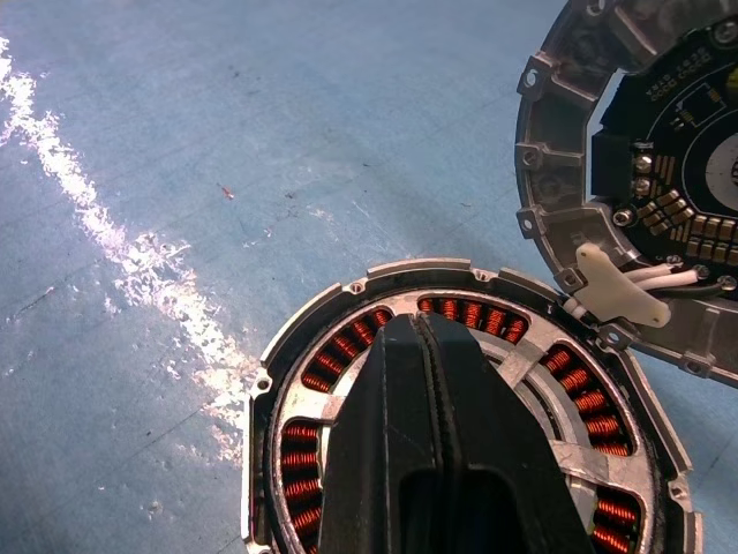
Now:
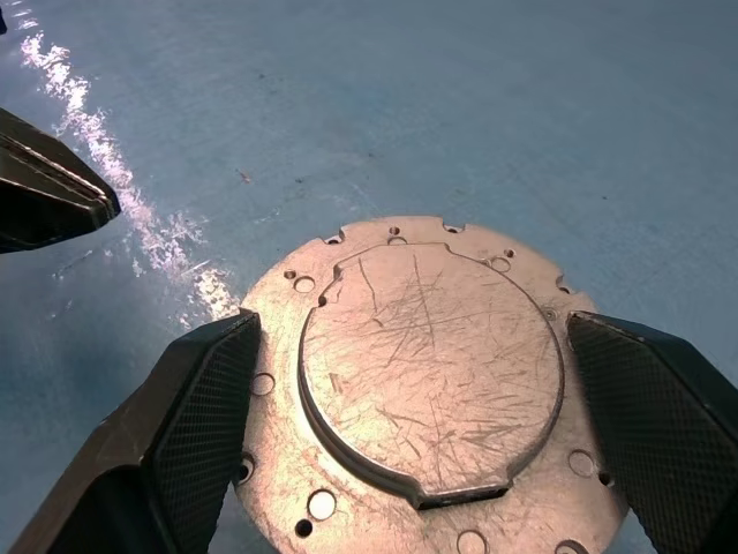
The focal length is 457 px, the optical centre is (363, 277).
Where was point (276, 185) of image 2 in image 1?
[263, 201]
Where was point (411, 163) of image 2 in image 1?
[410, 173]
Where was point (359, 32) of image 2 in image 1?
[340, 25]
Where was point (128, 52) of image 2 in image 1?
[79, 44]
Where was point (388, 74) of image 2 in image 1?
[375, 72]
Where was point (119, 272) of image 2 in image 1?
[88, 313]
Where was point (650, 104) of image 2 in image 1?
hidden
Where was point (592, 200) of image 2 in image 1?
hidden
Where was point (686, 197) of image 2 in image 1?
hidden
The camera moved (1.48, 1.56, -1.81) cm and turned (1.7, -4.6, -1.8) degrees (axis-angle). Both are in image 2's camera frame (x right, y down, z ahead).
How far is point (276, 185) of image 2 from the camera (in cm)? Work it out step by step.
Same point in image 1: (263, 201)
Lens distortion: small
Corrected for the turn = (263, 201) rotated by (-1.7, 4.6, 1.8) degrees = (303, 213)
Disparity in y = 213 − 185 = 28 px
Pixels from centre = 213 − 277 = -64 px
Depth = (focal length × move down − pixels from centre × move ahead) / disparity = (457 × 1.56 − (-64) × (-1.81)) / 28 = (712.92 − 115.84) / 28 = 597.08 / 28 = 21.3 cm
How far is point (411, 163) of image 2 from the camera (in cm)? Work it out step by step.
Same point in image 1: (410, 173)
Lens distortion: small
Corrected for the turn = (410, 173) rotated by (-1.7, 4.6, 1.8) degrees = (450, 188)
Disparity in x = 450 − 411 = 39 px
Pixels from centre = 450 − 363 = 87 px
Depth = (focal length × move right − pixels from centre × move ahead) / disparity = (457 × 1.48 − 87 × (-1.81)) / 39 = (676.36 − (-157.47)) / 39 = 833.83 / 39 = 21.4 cm
